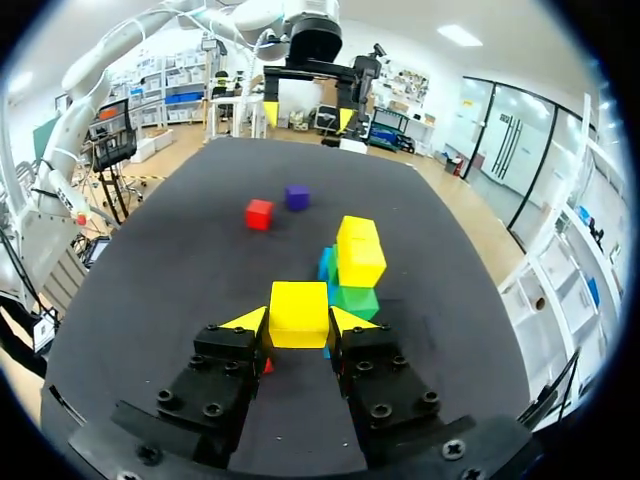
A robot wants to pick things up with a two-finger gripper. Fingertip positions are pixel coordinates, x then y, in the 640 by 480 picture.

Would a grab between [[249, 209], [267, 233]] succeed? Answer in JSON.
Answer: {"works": true}

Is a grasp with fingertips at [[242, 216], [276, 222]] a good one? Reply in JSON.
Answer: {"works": true}

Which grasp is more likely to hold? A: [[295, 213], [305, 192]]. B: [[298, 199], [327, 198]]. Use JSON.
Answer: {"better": "A", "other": "finger_hits_object"}

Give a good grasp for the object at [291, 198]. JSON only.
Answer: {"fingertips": [[280, 201], [311, 200]]}

